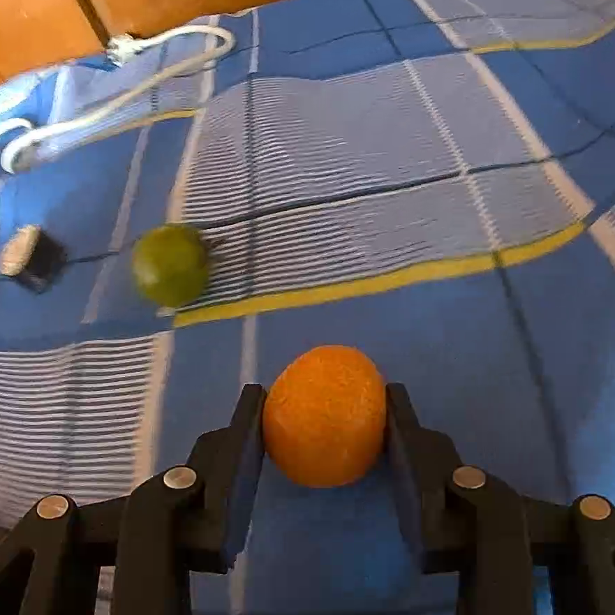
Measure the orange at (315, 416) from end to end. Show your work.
Real size ≈ 3.1 cm
Opposite edges: (263, 416), (385, 416)
Size in pixels = 385 − 263 = 122 px
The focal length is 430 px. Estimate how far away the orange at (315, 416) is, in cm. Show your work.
Distance from the camera = focal length × real size ÷ size in pixels = 430 × 3.1 ÷ 122 = 10.9 cm
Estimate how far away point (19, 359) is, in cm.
17.0
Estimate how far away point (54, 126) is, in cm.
23.6
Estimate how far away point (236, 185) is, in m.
0.200
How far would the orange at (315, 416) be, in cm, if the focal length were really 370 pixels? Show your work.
Distance from the camera = focal length × real size ÷ size in pixels = 370 × 3.1 ÷ 122 = 9.4 cm
